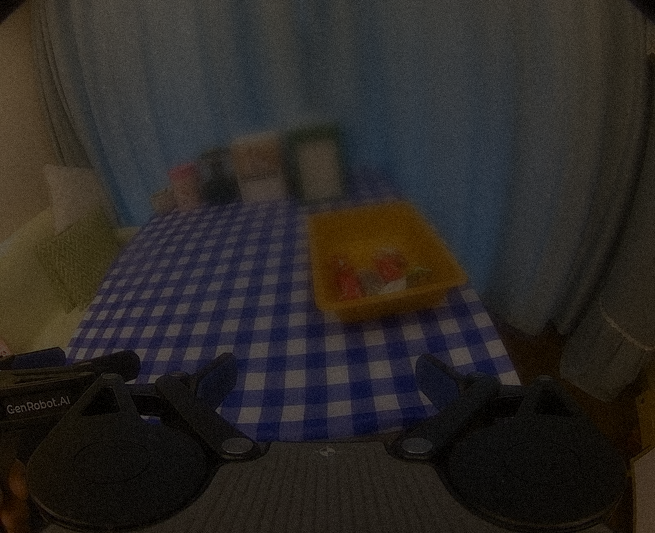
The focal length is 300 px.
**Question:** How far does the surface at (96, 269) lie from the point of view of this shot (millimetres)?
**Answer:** 1174 millimeters

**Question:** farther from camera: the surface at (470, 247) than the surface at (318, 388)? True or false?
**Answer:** true

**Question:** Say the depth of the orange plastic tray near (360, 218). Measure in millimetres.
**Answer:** 604 millimeters

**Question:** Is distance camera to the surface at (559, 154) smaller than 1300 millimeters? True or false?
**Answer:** true

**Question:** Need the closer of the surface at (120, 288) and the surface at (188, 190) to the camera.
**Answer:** the surface at (120, 288)

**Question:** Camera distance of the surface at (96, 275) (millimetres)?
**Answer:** 1181 millimeters

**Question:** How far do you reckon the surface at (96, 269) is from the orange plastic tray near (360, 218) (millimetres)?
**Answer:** 1312 millimeters

